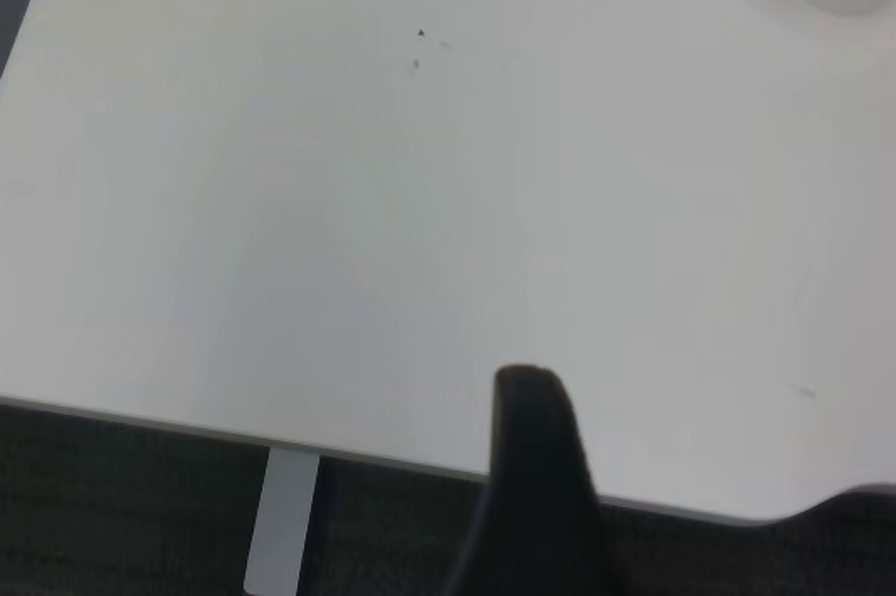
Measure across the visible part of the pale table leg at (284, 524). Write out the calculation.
Physical size ≈ 6.0 cm
Edge pixels: (256, 520), (307, 529)
Apparent size = √((307 - 256)² + (529 - 520)²) = 52 px
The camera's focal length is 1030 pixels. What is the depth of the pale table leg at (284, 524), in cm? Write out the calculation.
Distance = focal length × physical size / apparent size = 1030 × 6.0 / 52 = 118.8 cm
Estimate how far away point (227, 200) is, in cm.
52.3
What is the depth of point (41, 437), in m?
1.253
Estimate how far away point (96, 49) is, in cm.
56.4
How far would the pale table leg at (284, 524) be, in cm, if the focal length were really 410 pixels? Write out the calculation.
Distance = focal length × physical size / apparent size = 410 × 6.0 / 52 = 47.3 cm
